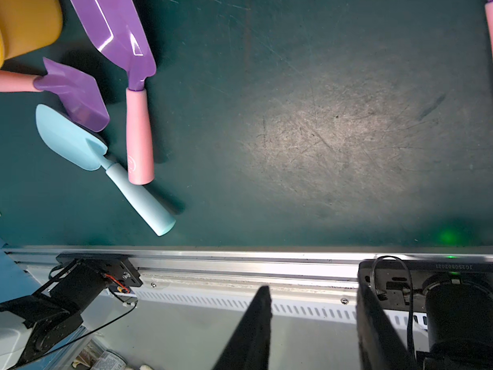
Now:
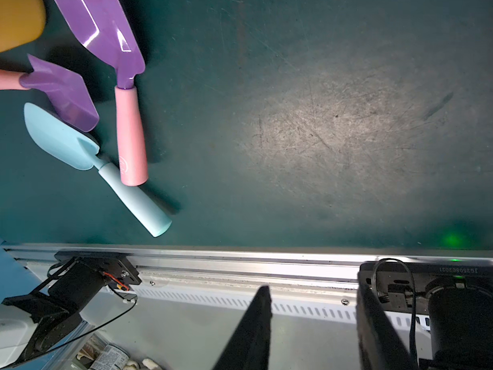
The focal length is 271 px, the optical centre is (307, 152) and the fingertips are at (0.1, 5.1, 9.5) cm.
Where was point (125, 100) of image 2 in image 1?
[136, 101]
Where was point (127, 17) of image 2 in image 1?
[141, 23]
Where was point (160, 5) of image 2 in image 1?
[172, 12]
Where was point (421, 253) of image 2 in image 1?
[418, 250]
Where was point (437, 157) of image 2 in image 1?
[432, 155]
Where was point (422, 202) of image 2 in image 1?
[419, 199]
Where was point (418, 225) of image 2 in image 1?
[415, 223]
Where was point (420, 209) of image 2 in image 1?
[416, 207]
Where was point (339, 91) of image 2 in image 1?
[339, 92]
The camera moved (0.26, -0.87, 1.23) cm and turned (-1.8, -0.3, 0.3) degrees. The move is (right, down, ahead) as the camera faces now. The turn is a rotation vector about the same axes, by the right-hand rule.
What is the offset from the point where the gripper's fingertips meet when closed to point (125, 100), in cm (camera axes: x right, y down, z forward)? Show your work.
Same point in image 1: (136, 101)
Lens distortion: small, but non-square pixels can throw off triangulation
Estimated depth ≈ 25.8 cm
Right of the camera ≈ -17.4 cm
Down from the camera ≈ -4.6 cm
From the fingertips = (right, down, depth) - fingertips = (-17.4, -4.6, 25.8) - (0.1, 5.1, 9.5) = (-17.5, -9.7, 16.3) cm
Between the fingers? no
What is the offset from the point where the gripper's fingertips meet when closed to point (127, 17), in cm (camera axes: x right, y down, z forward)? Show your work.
Same point in image 1: (141, 23)
Lens distortion: small
Corrected for the turn = (141, 23) rotated by (1.8, 0.3, -0.3) degrees = (140, 14)
Parallax in x = 140 - 127 = 13 px
Pixels from centre = 140 - 307 = -167 px
Depth = (focal length * move right - pixels from centre * move ahead) / parallax = (271 * 0.26 - (-167) * 1.23) / 13 = (70.46 - (-205.41)) / 13 = 275.87 / 13 = 21.2 cm
Right of the camera ≈ -14.2 cm
Down from the camera ≈ -9.8 cm
From the fingertips = (right, down, depth) - fingertips = (-14.2, -9.8, 21.2) - (0.1, 5.1, 9.5) = (-14.3, -14.9, 11.7) cm
Between the fingers? no
